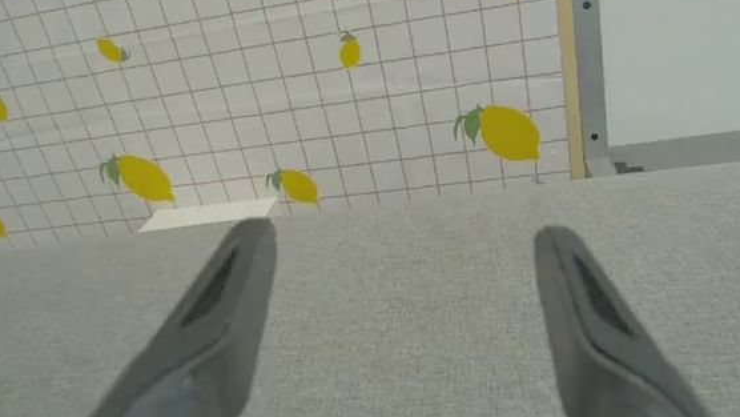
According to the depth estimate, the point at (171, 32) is 956 millimetres from the camera.
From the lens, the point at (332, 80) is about 948 millimetres away.
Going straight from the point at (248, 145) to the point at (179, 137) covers 114 millimetres.
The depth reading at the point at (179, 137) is 1039 millimetres.
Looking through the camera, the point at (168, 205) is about 1106 millimetres away.
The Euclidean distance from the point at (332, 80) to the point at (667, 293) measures 704 millimetres.
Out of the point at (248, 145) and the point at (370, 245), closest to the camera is the point at (370, 245).
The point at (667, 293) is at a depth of 311 millimetres.
